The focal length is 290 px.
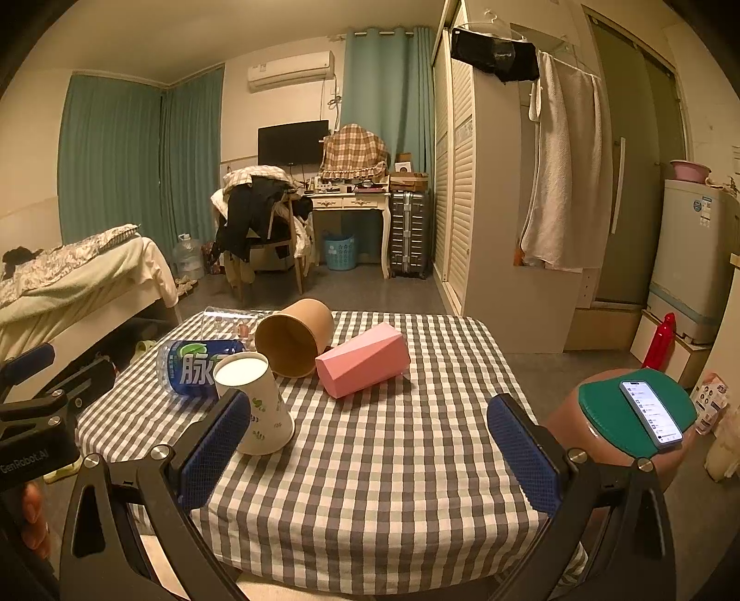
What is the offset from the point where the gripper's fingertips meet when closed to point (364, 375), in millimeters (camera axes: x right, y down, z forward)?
(-8, 33, 171)

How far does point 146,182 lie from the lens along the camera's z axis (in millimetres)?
2360

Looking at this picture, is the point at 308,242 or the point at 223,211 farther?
the point at 308,242

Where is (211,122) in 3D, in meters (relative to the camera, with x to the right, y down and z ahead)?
(-1.795, -2.121, 2.320)

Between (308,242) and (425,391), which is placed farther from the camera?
(308,242)

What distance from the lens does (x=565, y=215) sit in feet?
2.992

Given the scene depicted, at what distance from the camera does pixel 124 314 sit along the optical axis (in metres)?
1.030

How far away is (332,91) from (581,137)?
2.267m

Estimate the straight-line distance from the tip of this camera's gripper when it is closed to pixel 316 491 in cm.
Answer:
13.7

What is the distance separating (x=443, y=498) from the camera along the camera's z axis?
187mm

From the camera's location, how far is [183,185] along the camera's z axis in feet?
8.701

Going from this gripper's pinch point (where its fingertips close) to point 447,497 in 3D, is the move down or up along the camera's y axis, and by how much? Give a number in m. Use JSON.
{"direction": "down", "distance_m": 0.114}

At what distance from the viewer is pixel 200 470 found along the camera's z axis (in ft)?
0.204

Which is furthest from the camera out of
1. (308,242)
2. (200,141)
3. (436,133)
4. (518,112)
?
(200,141)

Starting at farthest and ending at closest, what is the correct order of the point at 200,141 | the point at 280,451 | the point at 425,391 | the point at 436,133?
the point at 200,141, the point at 436,133, the point at 425,391, the point at 280,451

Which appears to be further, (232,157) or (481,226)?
(232,157)

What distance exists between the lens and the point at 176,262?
2259mm

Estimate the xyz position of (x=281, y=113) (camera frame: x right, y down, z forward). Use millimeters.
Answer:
(-872, -1927, 2215)

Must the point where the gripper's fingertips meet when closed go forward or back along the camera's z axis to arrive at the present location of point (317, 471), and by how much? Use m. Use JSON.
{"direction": "forward", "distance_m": 0.087}

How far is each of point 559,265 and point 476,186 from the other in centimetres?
49.5

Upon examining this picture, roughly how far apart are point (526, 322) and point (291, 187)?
158.4 cm

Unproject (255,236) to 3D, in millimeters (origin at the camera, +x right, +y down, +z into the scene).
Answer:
(-698, -448, 1604)

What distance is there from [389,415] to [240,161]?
3063 mm

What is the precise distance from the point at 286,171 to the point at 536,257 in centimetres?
233.3

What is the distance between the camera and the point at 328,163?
2245 millimetres

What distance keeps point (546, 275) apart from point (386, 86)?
2205 millimetres

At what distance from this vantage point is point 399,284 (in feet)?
7.241
